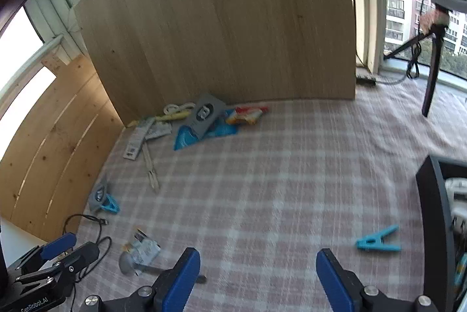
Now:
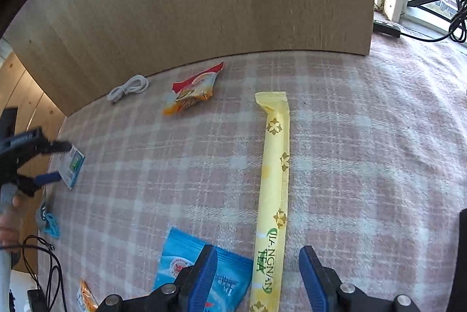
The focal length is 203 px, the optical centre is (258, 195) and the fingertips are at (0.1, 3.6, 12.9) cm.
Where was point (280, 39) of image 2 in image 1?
[305, 89]
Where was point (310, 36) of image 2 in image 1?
[322, 88]
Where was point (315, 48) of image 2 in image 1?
[324, 96]
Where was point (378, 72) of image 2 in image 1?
[360, 108]
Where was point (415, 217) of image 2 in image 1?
[384, 176]
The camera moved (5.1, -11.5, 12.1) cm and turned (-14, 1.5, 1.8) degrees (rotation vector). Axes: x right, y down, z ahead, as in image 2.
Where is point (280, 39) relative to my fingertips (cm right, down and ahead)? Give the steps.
Same point in image 1: (305, 89)
Lens distortion: too large to triangulate
Depth by eye ≈ 17.8 cm
Right of the camera ≈ 2.5 cm
Down from the camera ≈ -17.5 cm
Offset = (right, down, depth) − fingertips = (2.5, -17.5, 17.8) − (0.1, 3.6, 12.9) = (2.4, -21.1, 4.9) cm
Is that point where the fingertips would close? no
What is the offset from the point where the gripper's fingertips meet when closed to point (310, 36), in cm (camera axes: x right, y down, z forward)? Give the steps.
Same point in image 1: (322, 88)
Lens distortion: too large to triangulate
Depth by eye ≈ 16.6 cm
Right of the camera ≈ 5.8 cm
Down from the camera ≈ -17.4 cm
Offset = (right, down, depth) − fingertips = (5.8, -17.4, 16.6) − (0.1, 3.6, 12.9) = (5.7, -21.0, 3.7) cm
Is that point where the fingertips would close? no
